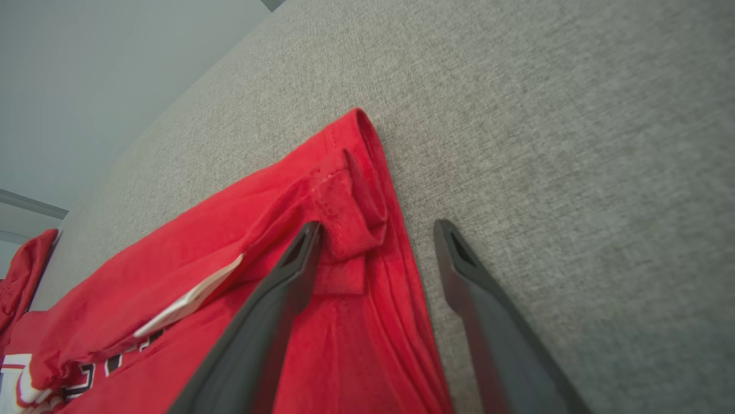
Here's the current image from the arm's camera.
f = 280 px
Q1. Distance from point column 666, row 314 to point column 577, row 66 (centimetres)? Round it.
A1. around 8 cm

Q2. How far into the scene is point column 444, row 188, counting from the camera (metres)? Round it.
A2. around 0.10 m

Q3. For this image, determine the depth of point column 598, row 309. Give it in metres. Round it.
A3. around 0.07 m

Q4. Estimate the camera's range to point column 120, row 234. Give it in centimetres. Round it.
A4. around 23 cm

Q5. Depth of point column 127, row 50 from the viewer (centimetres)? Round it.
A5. around 50 cm

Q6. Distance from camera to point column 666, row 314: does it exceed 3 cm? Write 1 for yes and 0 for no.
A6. 1

